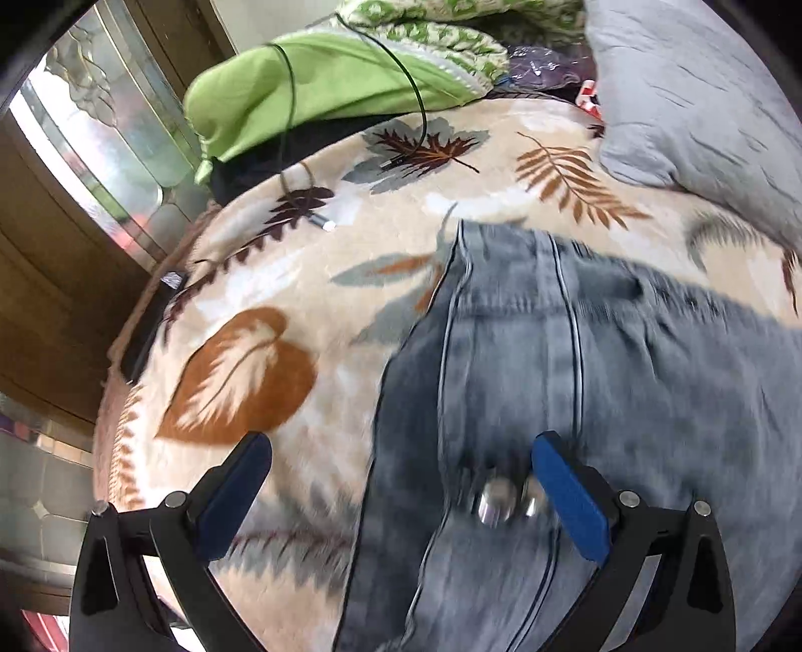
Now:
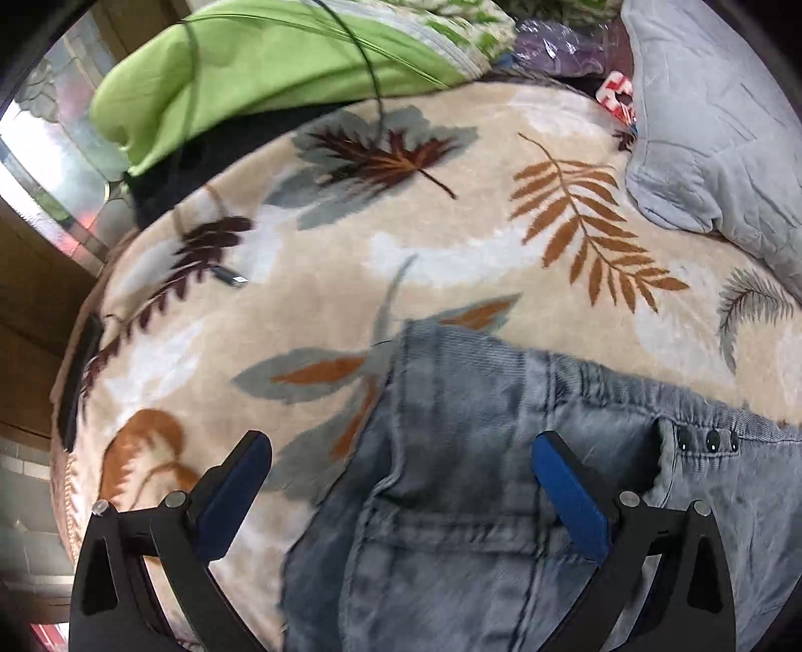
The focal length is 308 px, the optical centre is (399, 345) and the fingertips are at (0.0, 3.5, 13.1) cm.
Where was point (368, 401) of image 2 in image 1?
[437, 278]
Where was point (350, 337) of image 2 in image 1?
[420, 245]
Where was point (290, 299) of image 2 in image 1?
[373, 230]
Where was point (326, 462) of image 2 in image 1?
[411, 315]
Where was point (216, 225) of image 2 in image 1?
[305, 192]
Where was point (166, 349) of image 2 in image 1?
[265, 271]
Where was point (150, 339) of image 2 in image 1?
[248, 268]
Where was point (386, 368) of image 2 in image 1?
[449, 255]
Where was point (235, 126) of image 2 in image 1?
[312, 127]
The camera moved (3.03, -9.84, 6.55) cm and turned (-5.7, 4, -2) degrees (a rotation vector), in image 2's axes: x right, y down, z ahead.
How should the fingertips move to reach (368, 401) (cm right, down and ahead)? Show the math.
Match in image 1: (437, 278)
Lens distortion: small
With the camera's turn undone = (437, 278) rotated by (5.7, -4, 2) degrees = (419, 247)
Disparity in y = 247 - 401 = -154 px
Pixels from centre = 247 - 345 = -98 px
Depth = (focal length * move down - pixels from centre * move ahead) / disparity = (308 * (-9.84) - (-98) * 6.55) / (-154) = (-3030.72 - (-641.9)) / (-154) = -2388.82 / (-154) = 15.5 cm
Right of the camera = (x - centre x) * depth / focal length = (368 - 399) * 15.5 / 308 = -1.6 cm
Down from the camera = (y - centre y) * depth / focal length = (401 - 345) * 15.5 / 308 = 2.8 cm
From the fingertips = (right, down, depth) - fingertips = (-1.6, 2.8, 15.5) - (0.0, 3.5, 13.1) = (-1.6, -0.7, 2.4) cm
If I closed now, would that point be between the fingertips? no
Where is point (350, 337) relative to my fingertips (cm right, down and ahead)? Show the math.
Match in image 1: (420, 245)
Lens distortion: small
With the camera's turn undone = (420, 245) rotated by (5.7, -4, 2) degrees = (403, 211)
Disparity in y = 211 - 337 = -126 px
Pixels from centre = 211 - 345 = -134 px
Depth = (focal length * move down - pixels from centre * move ahead) / disparity = (308 * (-9.84) - (-134) * 6.55) / (-126) = (-3030.72 - (-877.7)) / (-126) = -2153.02 / (-126) = 17.1 cm
Right of the camera = (x - centre x) * depth / focal length = (350 - 399) * 17.1 / 308 = -2.7 cm
Down from the camera = (y - centre y) * depth / focal length = (337 - 345) * 17.1 / 308 = -0.4 cm
From the fingertips = (right, down, depth) - fingertips = (-2.7, -0.4, 17.1) - (0.0, 3.5, 13.1) = (-2.7, -3.9, 4.0) cm
If I closed now, would that point be between the fingertips? no
